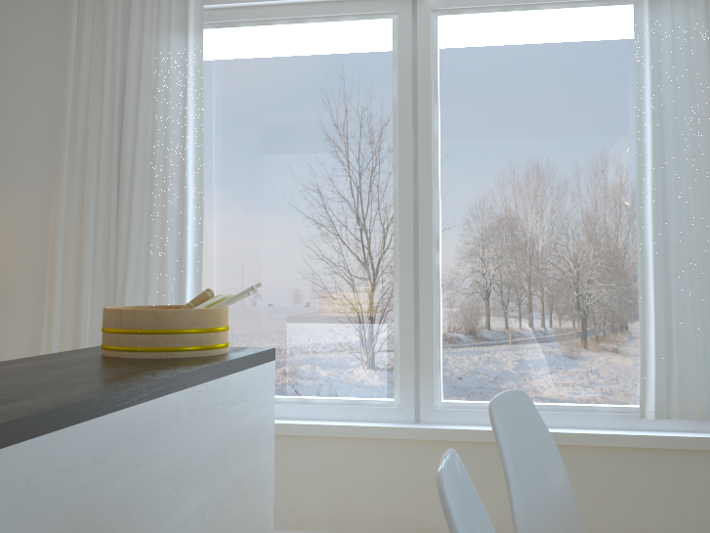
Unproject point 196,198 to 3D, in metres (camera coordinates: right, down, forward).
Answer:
(-0.73, -0.32, 3.98)

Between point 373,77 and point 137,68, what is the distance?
3.66 feet

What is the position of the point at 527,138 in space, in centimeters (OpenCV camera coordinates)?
(77, -57, 381)

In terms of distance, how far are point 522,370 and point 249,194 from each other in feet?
4.85

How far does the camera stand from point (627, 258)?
12.2 ft

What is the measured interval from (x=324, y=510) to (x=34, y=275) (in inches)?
68.9

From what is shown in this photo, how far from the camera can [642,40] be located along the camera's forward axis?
3.59 metres

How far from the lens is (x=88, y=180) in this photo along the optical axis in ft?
13.2

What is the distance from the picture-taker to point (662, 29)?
3566 millimetres

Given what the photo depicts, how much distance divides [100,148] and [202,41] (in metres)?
0.69

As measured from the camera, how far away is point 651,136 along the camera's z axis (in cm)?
354

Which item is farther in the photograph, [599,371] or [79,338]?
[79,338]

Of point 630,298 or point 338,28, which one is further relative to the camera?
point 338,28

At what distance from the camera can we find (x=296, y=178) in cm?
401

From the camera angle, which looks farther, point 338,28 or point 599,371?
point 338,28

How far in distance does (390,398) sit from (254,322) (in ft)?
2.34

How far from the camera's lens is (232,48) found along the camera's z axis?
4.09 metres

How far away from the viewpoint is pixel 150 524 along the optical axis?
1.95 meters

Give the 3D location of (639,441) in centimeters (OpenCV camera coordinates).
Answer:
(115, 70, 357)

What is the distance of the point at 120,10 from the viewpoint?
4041 mm

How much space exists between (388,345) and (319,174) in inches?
33.1
